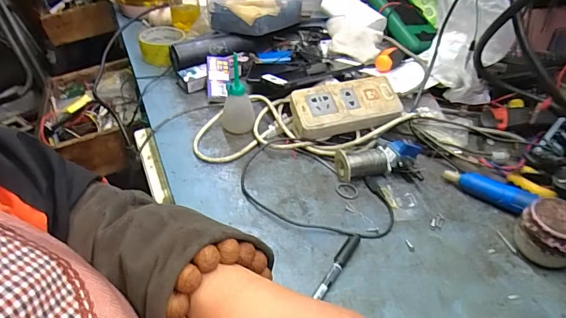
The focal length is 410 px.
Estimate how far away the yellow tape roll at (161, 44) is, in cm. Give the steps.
Endpoints: (138, 37), (184, 37)
Real size ≈ 8.9 cm
Apparent size = 184 - 138 = 46 px
Depth = focal length * real size / apparent size = 410 * 8.9 / 46 = 79.3 cm
